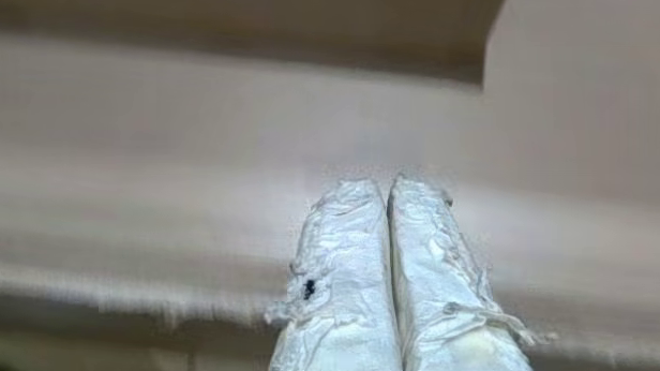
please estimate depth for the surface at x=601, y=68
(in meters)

0.432 meters

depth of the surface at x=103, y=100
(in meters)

0.421 meters

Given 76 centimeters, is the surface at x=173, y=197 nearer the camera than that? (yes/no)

yes

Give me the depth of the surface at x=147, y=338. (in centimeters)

61.8 centimeters

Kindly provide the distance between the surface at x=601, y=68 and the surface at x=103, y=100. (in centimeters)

30.6 centimeters

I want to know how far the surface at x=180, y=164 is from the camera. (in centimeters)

40.9 centimeters

